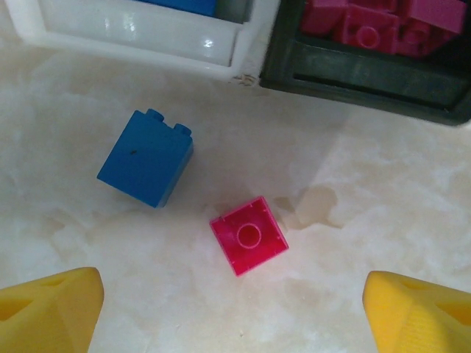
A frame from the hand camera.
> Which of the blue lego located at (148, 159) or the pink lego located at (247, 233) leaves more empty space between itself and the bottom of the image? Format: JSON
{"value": "the blue lego"}
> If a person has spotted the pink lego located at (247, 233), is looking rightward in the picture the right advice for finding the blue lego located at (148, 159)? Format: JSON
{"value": "no"}
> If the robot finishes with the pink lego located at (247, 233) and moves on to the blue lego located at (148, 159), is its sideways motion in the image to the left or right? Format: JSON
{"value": "left"}
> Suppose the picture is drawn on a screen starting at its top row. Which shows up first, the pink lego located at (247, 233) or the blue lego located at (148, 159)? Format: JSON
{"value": "the blue lego"}
